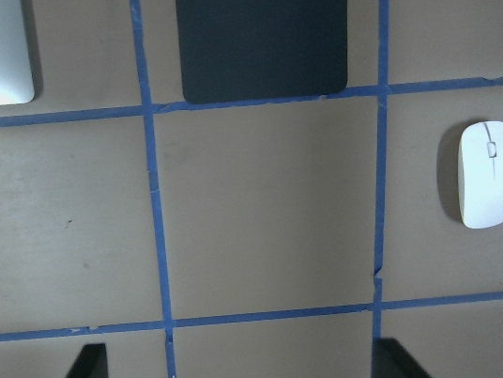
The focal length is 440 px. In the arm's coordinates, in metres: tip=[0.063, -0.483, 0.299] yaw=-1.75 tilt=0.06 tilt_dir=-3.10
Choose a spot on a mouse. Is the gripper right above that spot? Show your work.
Mouse: pixel (480, 145)
Going straight down, the gripper lands at: (212, 197)
Offset right in the picture ≈ 0.268 m
Offset up in the picture ≈ 0.052 m
Picture right, in the arm's axes = (cos(yaw), sin(yaw)) = (cos(-1.75), sin(-1.75)) = (-0.178, -0.984)
Picture up, in the arm's axes = (-sin(yaw), cos(yaw)) = (0.984, -0.178)
Move = offset right * picture right + offset up * picture up = 0.268 * (-0.178, -0.984) + 0.052 * (0.984, -0.178) = (0.003, -0.273) m
Goal = tip + move = (0.063, -0.483) + (0.003, -0.273) = (0.066, -0.756) m
Length of the move = sqrt(0.003^2 + (-0.273)^2) = 0.273 m
Lined up (within 0.02 m)? 0.273 >= 0.02, so no
